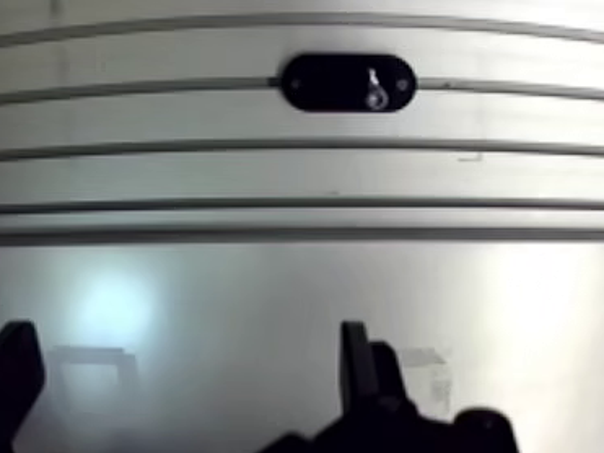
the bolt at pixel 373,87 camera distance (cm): 45.3
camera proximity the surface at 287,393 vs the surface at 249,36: surface at 249,36
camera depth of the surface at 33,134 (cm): 49.2
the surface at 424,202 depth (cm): 52.3
